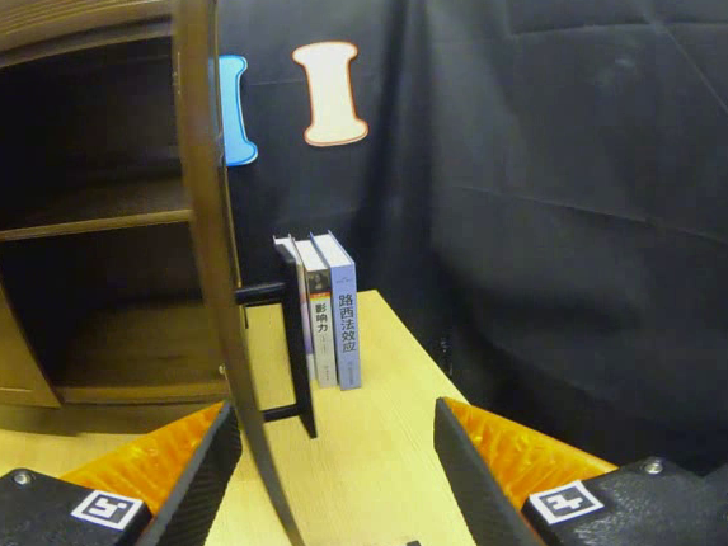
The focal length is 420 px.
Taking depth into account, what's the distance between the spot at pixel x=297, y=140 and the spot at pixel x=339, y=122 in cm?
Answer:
11.9 cm
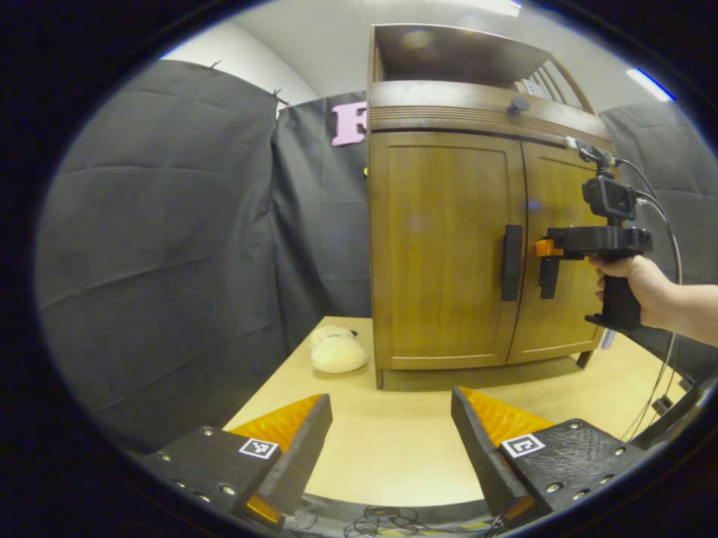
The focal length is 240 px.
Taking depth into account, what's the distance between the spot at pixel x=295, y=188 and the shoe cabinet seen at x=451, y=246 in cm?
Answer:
93.3 cm
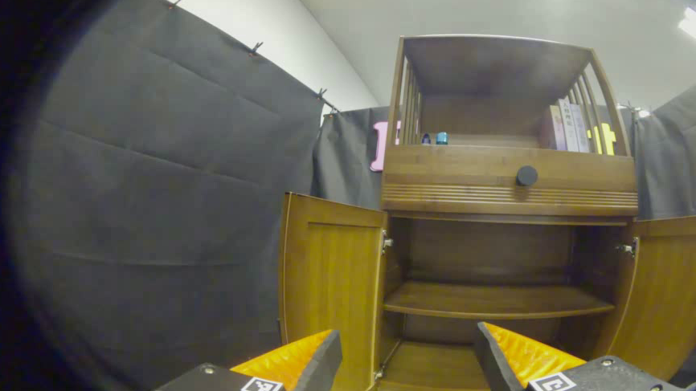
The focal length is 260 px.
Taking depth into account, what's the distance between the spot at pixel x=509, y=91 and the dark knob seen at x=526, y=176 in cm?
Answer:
23.1 cm
